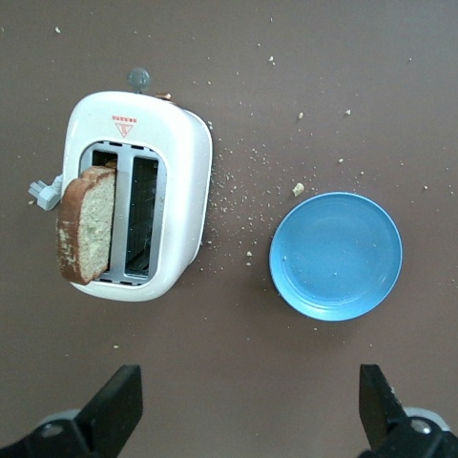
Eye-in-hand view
The blue plate located at column 336, row 252, compared to the toaster located at column 158, row 142, appears on the right side in the image.
Pushing the blue plate located at column 336, row 252 to the toaster located at column 158, row 142 moves it, in depth from the camera, closer
The answer for where the blue plate located at column 336, row 252 is vertically in the image relative to the toaster located at column 158, row 142 is down.
